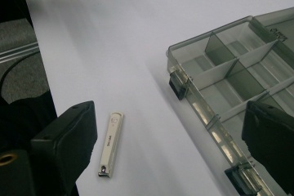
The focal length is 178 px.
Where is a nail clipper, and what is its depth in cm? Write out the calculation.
Location: (110, 144)
Edges: (104, 176), (117, 112)
Span in the image = sqrt((117 - 104)^2 + (176 - 112)^2) = 65 px
True span ≈ 6.8 cm
Distance from the camera = focal length * true span / span in the image = 178 * 6.8 / 65 = 18.6 cm
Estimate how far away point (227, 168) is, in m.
0.187
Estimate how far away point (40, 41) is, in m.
0.262
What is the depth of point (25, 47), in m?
1.096
